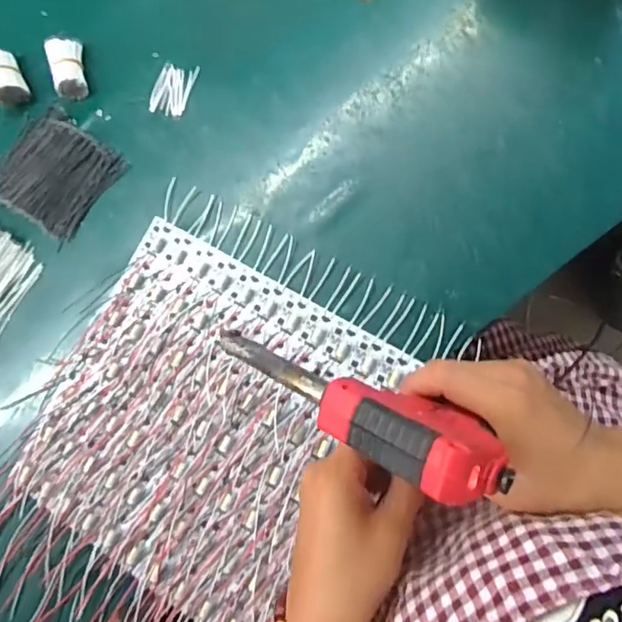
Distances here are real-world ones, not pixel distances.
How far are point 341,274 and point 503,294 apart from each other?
126 mm

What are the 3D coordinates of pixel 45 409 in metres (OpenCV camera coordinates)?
(-0.216, 0.076, 0.491)

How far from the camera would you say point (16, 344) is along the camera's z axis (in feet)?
1.690

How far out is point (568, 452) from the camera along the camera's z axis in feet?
0.995

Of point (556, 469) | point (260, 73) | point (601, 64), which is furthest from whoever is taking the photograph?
point (260, 73)

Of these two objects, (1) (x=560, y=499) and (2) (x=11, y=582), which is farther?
(2) (x=11, y=582)

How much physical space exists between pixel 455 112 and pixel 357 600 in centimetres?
34.5

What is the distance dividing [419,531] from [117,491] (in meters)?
0.236

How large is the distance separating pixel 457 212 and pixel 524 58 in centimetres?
14.2

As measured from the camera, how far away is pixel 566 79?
0.405 meters

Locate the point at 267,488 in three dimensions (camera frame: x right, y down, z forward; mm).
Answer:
(-30, 128, 441)

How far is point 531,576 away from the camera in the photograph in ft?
0.904

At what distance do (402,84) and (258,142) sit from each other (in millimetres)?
133

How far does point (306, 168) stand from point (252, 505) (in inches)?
10.39

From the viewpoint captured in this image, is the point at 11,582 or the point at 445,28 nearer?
the point at 445,28

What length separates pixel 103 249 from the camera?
0.489 metres

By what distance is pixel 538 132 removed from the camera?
408 millimetres

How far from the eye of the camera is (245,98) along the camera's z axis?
46.7cm

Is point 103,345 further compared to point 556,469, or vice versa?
point 103,345

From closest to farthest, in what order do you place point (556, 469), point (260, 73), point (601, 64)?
point (556, 469), point (601, 64), point (260, 73)

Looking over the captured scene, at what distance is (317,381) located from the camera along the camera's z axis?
0.321m

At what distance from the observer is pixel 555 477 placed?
304 mm

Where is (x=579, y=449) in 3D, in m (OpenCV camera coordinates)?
(0.146, 0.073, 0.305)
